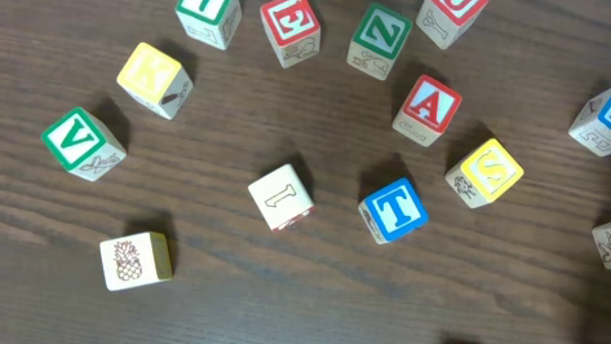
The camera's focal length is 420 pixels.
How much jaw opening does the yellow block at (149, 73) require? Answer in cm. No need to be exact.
3cm
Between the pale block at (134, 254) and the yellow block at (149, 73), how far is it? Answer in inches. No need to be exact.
4in
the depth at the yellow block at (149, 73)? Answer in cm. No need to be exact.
26cm
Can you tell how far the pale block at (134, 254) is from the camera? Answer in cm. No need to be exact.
25cm
